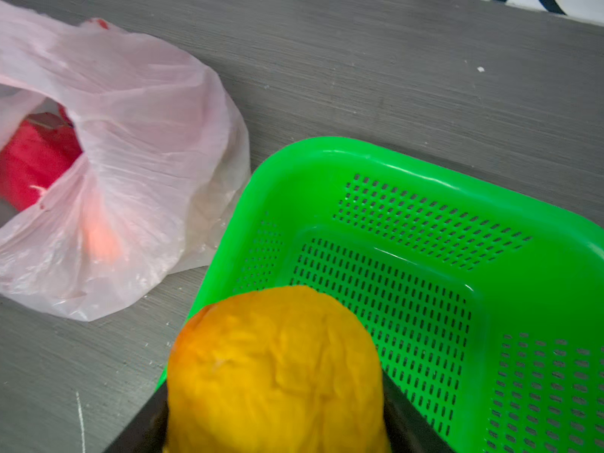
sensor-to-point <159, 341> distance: 23.9 cm.
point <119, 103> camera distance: 15.3 cm.
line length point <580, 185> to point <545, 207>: 17.4 cm.
